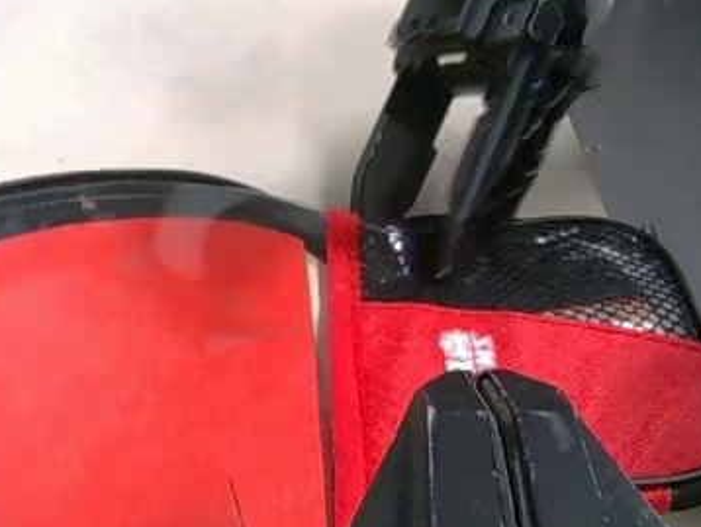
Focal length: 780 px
Q: In this picture, how far from the camera is the spot at pixel [0, 373]? No need to be exact.
A: 22 cm
Q: Does the table tennis paddle near [63, 375] appear deeper in the image than the spot at pixel [247, 120]? Answer yes or no.
A: no
Q: between the spot at pixel [443, 18] and the spot at pixel [230, 480] which is further from camera
A: the spot at pixel [443, 18]
